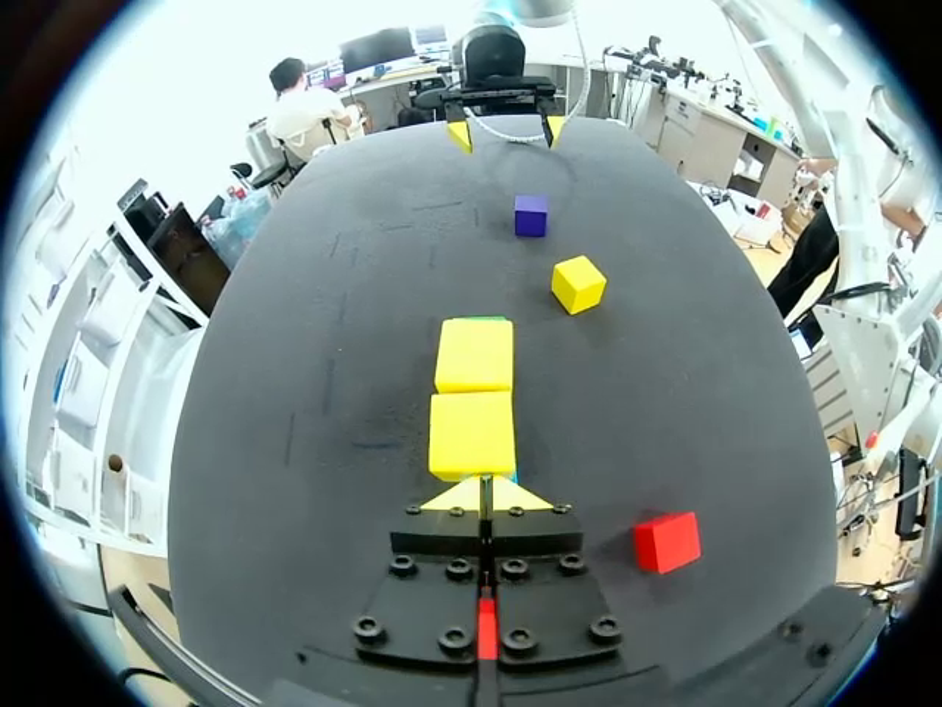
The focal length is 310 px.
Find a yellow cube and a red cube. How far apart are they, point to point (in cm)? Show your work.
Yellow cube: pixel (473, 423), depth ≈ 11.1 cm
Red cube: pixel (668, 538), depth ≈ 13.1 cm
Difference in the image plane ≈ 13.2 cm
Depth difference = 13.1 - 11.1 = 2.0 cm
Total distance = sqrt(difference in the image plane^2 + depth difference^2) = sqrt(13.2^2 + 2.0^2) = 13.4 cm
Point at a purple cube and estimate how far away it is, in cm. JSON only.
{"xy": [532, 209], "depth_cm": 26.5}
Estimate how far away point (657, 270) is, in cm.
26.4
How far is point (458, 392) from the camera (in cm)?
11.9
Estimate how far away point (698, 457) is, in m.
0.18
